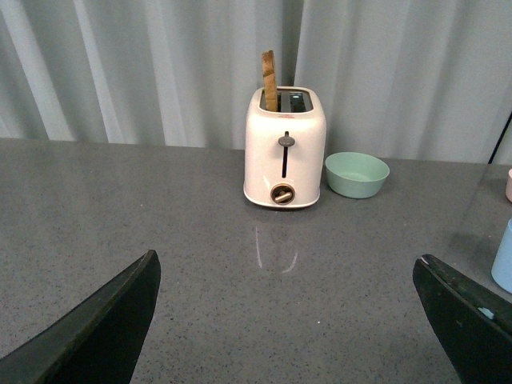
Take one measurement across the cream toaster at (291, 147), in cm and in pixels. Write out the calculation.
True size ≈ 12.2 cm
Edges: (246, 144), (323, 150)
Apparent size = sqrt((323 - 246)^2 + (150 - 144)^2) = 77 px
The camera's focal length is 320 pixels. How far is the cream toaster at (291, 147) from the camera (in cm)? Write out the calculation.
Distance from the camera = focal length * true size / apparent size = 320 * 12.2 / 77 = 50.7 cm
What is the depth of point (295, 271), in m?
0.43
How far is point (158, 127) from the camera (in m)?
0.79
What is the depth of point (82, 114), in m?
0.79
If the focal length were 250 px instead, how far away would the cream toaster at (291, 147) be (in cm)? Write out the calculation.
Distance from the camera = focal length * true size / apparent size = 250 * 12.2 / 77 = 39.6 cm
